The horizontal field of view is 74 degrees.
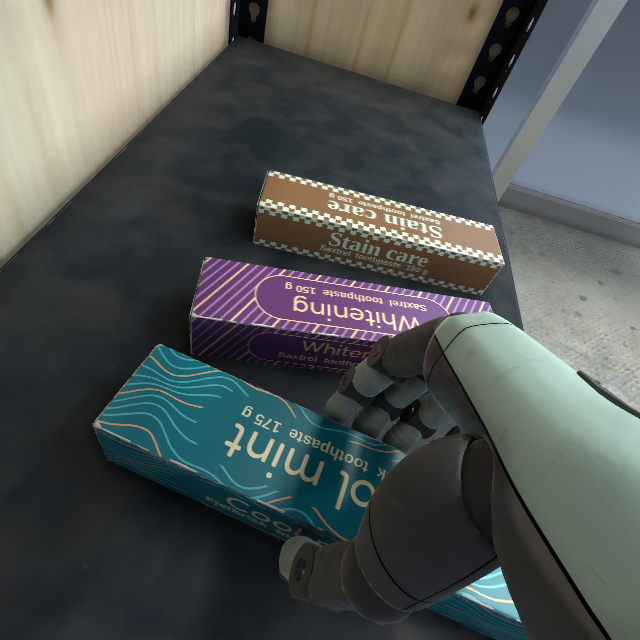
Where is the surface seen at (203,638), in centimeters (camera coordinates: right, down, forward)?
(-4.6, 12.5, 16.6)

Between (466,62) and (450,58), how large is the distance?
2.2 centimetres

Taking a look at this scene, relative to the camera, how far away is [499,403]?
0.094 metres

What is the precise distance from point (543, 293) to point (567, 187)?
54.4cm

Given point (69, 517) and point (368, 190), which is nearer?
point (69, 517)

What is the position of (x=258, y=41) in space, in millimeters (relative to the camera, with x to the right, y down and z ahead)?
(-84, -380, 578)

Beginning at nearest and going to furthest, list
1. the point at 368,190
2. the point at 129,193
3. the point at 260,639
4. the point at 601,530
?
the point at 601,530 → the point at 260,639 → the point at 129,193 → the point at 368,190

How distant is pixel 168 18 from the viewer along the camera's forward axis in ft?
1.259

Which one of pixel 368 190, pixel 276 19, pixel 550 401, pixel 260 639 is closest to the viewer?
pixel 550 401

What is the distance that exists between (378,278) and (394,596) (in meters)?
0.244

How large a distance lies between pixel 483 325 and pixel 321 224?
7.61 inches

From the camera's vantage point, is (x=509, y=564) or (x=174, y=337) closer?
(x=509, y=564)

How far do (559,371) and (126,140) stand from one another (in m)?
0.391

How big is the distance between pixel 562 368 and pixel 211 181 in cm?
31.9

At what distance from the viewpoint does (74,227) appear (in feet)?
0.941

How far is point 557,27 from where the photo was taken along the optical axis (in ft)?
4.385

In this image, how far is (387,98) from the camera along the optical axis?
0.550 m

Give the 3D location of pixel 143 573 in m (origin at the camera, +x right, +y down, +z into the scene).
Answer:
(-0.073, 0.105, 0.175)

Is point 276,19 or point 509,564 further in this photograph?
point 276,19

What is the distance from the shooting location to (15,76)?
0.233m

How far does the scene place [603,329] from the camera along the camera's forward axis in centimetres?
142.1

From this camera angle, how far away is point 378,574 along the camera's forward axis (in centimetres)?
10.3

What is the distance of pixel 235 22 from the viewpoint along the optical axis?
55.3 centimetres
